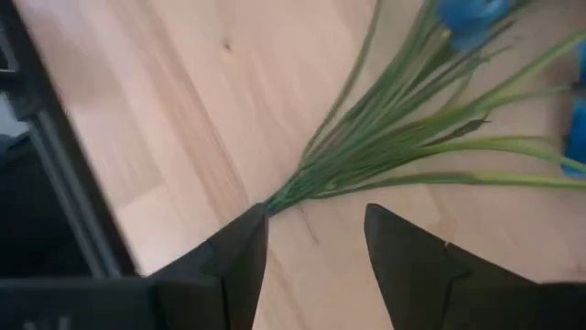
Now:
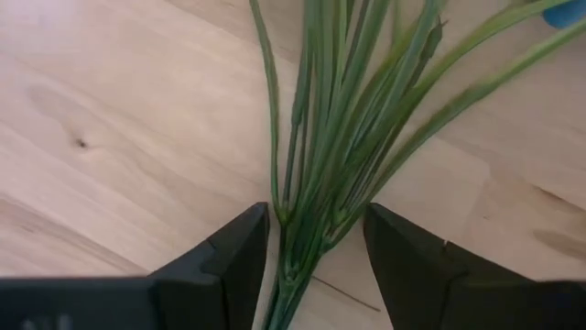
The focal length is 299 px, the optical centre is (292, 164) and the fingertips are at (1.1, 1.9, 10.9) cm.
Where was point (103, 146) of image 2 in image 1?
[237, 55]
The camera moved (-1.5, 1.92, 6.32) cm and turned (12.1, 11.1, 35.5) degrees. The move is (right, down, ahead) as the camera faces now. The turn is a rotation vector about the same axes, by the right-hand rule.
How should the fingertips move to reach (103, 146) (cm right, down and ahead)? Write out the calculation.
In image 1: (237, 55)
Lens distortion: small
Corrected for the turn = (237, 55) rotated by (-12.1, -11.1, -35.5) degrees = (144, 184)
Shift in x = 144 - 103 = 41 px
Pixels from centre = 144 - 292 = -148 px
Depth = (focal length · move right - pixels from centre · move ahead) / shift = (299 · (-1.5) - (-148) · 6.32) / 41 = (-448.5 - (-935.36)) / 41 = 486.86 / 41 = 11.9 cm
Right of the camera = (x - centre x) · depth / focal length = (103 - 292) · 11.9 / 299 = -7.5 cm
Down from the camera = (y - centre y) · depth / focal length = (146 - 164) · 11.9 / 299 = -0.7 cm
From the fingertips = (right, down, depth) - fingertips = (-7.5, -0.7, 11.9) - (1.1, 1.9, 10.9) = (-8.6, -2.6, 1.0) cm
Is that point where the fingertips would close? no
